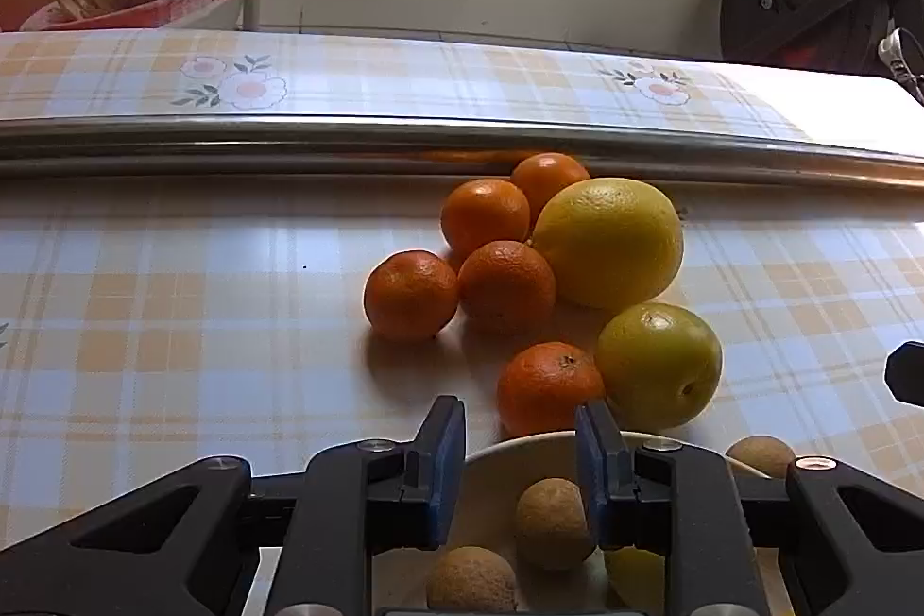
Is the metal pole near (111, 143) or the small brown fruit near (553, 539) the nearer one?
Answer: small brown fruit
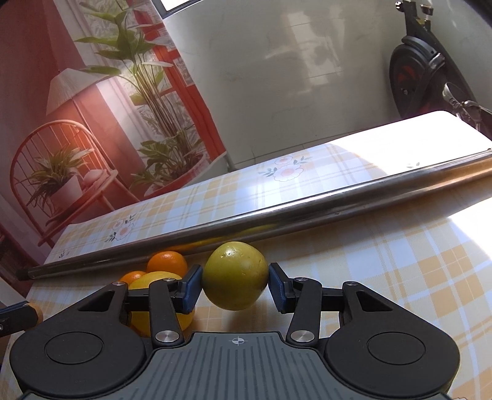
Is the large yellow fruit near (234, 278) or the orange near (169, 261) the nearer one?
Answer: large yellow fruit
